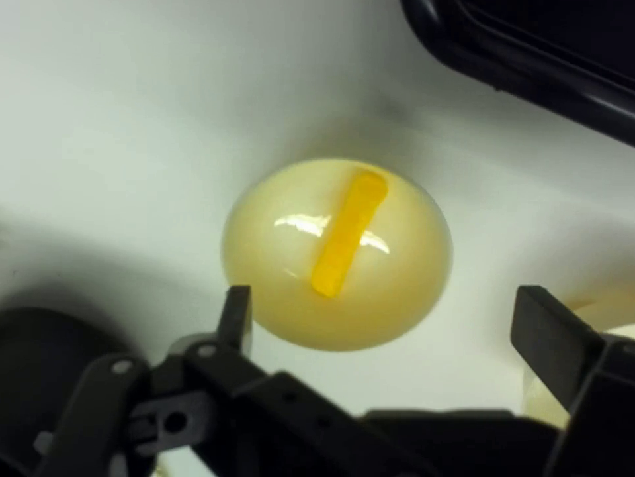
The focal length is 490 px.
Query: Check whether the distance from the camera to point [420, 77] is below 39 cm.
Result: Yes
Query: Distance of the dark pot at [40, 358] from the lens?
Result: 20.8 cm
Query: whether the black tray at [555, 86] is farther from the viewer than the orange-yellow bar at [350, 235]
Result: No
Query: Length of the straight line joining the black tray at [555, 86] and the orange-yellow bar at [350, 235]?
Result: 8.5 cm
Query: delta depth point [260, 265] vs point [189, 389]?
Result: 8.7 cm
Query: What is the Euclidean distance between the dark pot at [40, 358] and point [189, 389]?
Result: 13.8 cm
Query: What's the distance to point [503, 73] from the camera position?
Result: 14.4 cm
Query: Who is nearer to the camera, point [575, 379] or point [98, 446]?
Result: Point [98, 446]
